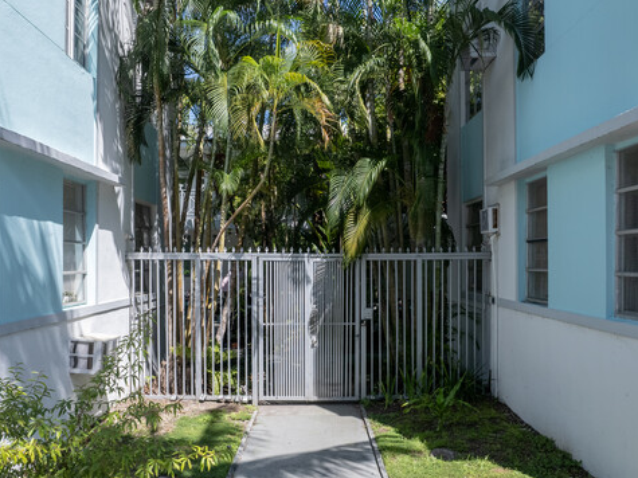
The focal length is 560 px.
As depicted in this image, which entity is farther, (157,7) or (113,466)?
(157,7)

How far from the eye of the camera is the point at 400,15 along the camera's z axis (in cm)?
782

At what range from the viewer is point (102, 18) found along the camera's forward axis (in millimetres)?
7350

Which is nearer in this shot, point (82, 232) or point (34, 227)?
point (34, 227)

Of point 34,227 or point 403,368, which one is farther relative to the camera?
point 403,368

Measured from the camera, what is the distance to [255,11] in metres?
8.07

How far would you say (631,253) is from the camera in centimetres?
514

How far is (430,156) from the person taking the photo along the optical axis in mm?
8004

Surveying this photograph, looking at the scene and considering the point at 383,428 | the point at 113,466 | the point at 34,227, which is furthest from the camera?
the point at 383,428

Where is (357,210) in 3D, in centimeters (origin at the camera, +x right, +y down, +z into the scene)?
(53, -39, 783)

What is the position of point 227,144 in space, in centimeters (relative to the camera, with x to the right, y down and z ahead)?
(-133, -137, 816)

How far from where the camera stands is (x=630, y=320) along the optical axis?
5.05 meters

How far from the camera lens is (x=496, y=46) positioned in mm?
8133

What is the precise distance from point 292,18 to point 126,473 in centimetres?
619

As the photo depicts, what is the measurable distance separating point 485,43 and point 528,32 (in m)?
1.16

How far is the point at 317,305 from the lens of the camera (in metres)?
8.02

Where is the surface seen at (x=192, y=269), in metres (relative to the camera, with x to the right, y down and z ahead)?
(-1.84, 0.44, 8.10)

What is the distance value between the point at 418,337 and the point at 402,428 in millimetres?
1546

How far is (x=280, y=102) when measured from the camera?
7630 millimetres

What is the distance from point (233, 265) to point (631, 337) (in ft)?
18.5

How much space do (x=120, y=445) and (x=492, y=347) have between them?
5946mm

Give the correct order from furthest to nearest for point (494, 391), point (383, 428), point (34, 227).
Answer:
1. point (494, 391)
2. point (383, 428)
3. point (34, 227)

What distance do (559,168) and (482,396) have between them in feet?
11.6
